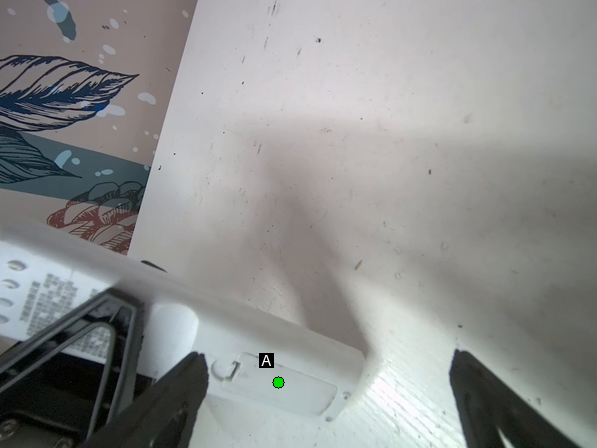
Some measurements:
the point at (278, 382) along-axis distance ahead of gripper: 1.9 centimeters
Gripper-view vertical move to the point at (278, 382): Down
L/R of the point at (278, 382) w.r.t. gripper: Left
